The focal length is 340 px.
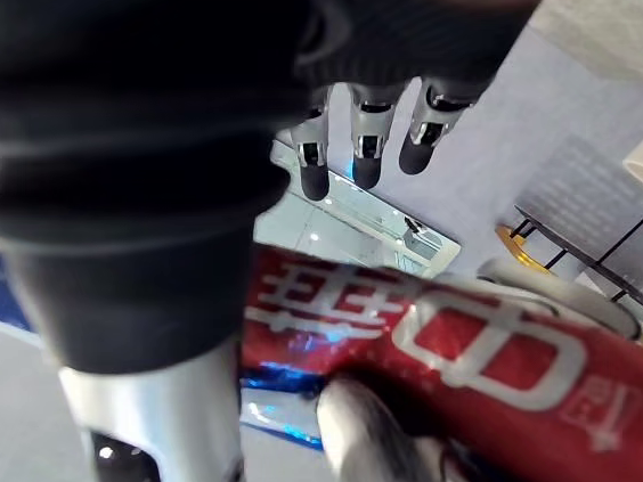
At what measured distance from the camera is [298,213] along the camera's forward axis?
23.30 inches

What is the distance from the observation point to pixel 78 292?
51mm

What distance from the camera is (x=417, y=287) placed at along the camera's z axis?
8.3cm

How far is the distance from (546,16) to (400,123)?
21.4 cm

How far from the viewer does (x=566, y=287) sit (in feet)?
0.321

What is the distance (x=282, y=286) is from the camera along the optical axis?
87 millimetres

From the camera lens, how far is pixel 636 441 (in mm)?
46

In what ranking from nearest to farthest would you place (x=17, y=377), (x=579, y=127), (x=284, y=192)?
1. (x=284, y=192)
2. (x=579, y=127)
3. (x=17, y=377)

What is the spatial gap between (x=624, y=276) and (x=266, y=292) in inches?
27.67

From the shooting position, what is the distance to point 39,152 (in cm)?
4.6

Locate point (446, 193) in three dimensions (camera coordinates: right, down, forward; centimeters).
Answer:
(19.5, -7.5, 54.4)

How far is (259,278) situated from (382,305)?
32 mm

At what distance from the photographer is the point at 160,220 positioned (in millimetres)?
47

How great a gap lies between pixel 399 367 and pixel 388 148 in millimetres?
487

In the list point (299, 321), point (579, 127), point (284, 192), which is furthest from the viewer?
point (579, 127)

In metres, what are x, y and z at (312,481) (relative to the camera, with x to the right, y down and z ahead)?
(-0.021, 0.593, 0.811)

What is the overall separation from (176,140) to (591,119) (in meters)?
0.596

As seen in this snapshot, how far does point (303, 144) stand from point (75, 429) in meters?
0.953

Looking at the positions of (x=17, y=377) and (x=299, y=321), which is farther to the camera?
(x=17, y=377)

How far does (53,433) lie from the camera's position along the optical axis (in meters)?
0.789

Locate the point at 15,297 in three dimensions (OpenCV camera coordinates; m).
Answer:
(-0.084, 0.016, 0.092)

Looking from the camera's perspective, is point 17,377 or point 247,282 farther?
point 17,377

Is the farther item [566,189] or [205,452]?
[566,189]
